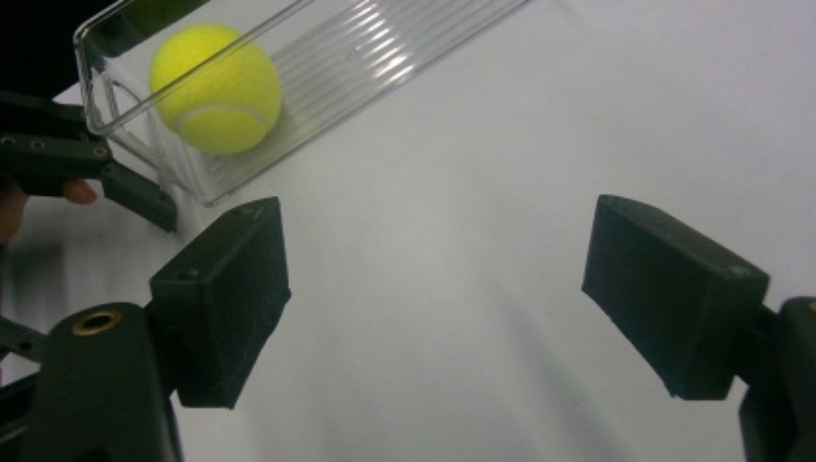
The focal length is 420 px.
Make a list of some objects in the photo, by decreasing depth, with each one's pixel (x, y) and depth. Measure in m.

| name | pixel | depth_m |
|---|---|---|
| clear plastic tray | [331, 58] | 0.275 |
| yellow tennis ball | [229, 104] | 0.214 |

